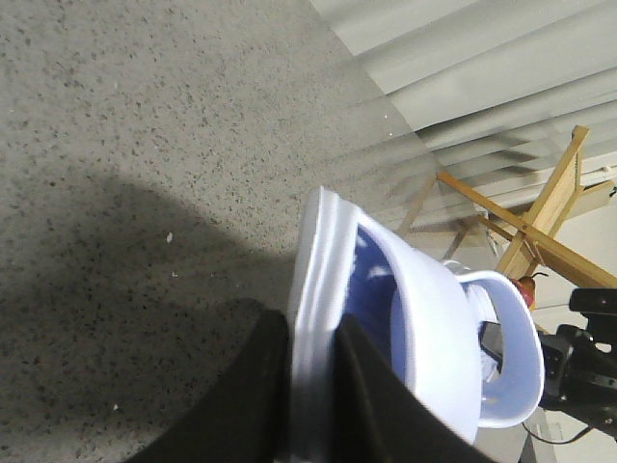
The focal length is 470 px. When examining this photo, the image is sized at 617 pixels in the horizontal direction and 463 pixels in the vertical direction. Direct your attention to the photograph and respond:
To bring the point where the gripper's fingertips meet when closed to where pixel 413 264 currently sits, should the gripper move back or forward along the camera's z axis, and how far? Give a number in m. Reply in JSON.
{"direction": "forward", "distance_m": 0.020}

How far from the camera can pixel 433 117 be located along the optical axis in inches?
33.76

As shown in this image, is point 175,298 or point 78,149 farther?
point 175,298

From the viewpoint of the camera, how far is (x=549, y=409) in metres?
0.41

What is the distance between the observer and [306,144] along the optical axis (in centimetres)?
41.9

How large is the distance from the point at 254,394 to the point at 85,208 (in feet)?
0.49

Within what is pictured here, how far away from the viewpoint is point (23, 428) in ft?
0.51

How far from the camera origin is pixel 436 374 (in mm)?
126

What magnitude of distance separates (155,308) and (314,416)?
144mm

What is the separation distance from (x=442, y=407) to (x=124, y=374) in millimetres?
129

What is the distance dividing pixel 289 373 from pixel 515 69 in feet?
2.52

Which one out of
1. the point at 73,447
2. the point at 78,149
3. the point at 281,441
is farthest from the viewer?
the point at 78,149

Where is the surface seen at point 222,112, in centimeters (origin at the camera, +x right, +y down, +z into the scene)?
(-5.6, -6.4, 30.7)

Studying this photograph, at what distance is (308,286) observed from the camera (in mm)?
102

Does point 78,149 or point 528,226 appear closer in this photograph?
point 78,149

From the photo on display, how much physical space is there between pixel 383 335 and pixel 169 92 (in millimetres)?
190

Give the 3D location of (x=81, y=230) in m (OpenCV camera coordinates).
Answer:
(-0.091, 0.007, 0.192)

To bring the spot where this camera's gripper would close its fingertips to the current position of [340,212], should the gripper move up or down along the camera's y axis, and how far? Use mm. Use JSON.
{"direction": "up", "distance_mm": 33}

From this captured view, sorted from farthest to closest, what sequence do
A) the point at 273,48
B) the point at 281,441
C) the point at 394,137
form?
the point at 394,137
the point at 273,48
the point at 281,441

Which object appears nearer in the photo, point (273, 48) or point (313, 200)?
point (313, 200)

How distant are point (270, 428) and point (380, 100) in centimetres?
66.9

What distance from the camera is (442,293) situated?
0.14 meters

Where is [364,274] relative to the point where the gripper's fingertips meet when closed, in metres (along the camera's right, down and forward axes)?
(0.017, -0.015, 0.023)

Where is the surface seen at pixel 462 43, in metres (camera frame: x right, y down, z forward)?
(0.207, -0.228, 0.647)

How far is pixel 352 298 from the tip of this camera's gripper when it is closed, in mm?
24

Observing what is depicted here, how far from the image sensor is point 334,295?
0.10 metres

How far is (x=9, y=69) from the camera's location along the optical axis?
180mm
